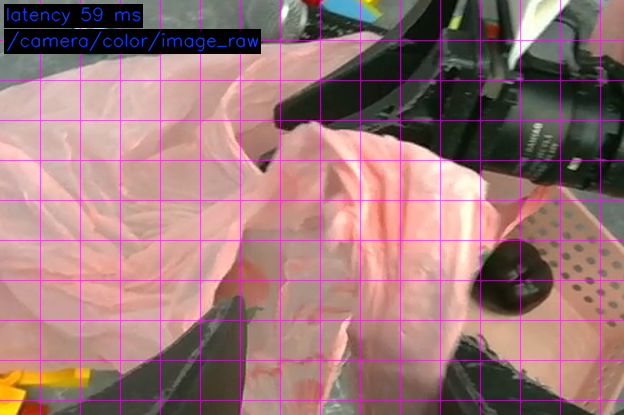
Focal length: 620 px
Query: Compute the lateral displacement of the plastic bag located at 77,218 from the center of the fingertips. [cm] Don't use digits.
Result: left nine centimetres
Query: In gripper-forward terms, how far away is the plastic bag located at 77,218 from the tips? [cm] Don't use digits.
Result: seven centimetres
